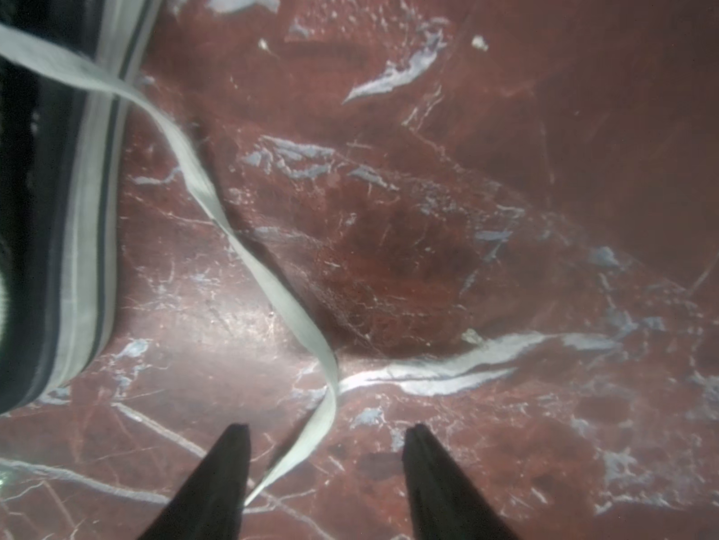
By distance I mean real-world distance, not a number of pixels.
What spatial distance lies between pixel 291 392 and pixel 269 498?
0.193ft

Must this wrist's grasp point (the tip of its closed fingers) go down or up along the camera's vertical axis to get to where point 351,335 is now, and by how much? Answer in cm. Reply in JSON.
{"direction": "up", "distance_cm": 2.3}

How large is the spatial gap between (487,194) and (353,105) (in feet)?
0.19

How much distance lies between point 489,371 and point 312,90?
12.8cm

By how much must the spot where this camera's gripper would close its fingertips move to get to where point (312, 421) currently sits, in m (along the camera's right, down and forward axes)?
(-0.012, 0.017, 0.046)

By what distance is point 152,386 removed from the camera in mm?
136

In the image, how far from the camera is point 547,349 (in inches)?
5.32

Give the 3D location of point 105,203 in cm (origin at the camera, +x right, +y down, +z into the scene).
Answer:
(-10.0, -2.4, 10.8)

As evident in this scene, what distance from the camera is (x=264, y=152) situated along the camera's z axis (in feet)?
0.37

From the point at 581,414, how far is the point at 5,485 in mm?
297

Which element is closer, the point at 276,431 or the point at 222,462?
the point at 222,462

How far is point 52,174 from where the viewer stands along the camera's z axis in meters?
0.09

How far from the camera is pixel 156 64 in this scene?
0.10m

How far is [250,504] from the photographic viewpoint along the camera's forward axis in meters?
0.15

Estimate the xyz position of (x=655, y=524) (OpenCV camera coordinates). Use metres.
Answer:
(0.132, 0.107, 0.155)

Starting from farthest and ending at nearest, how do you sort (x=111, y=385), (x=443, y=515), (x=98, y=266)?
1. (x=111, y=385)
2. (x=98, y=266)
3. (x=443, y=515)

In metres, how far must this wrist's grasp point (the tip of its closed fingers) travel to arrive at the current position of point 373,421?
0.05

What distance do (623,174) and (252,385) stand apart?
0.17m

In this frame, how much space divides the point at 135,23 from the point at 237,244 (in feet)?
0.25

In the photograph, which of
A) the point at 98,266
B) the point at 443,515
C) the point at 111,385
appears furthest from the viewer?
the point at 111,385

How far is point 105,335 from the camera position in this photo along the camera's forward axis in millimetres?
123

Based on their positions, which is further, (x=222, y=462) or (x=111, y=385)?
(x=111, y=385)

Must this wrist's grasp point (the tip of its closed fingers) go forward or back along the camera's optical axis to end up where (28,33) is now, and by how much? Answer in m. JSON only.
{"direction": "back", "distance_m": 0.026}

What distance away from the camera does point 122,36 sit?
0.290 feet

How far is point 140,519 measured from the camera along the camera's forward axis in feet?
0.50

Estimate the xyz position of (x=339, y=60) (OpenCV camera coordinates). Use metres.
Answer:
(-0.008, -0.070, 0.108)
